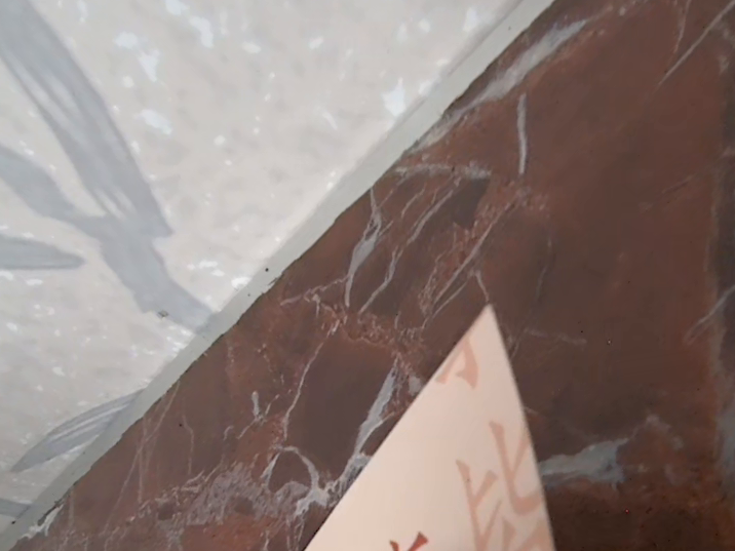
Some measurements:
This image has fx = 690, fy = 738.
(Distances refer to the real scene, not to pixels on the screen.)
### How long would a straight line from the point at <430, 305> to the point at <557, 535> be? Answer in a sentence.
From the point at <430, 305> to the point at <557, 535> it is 73 mm.

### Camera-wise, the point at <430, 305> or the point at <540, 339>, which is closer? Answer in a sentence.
Between the point at <430, 305> and the point at <540, 339>, the lens is nearest to the point at <540, 339>.

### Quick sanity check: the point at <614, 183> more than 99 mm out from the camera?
Yes.

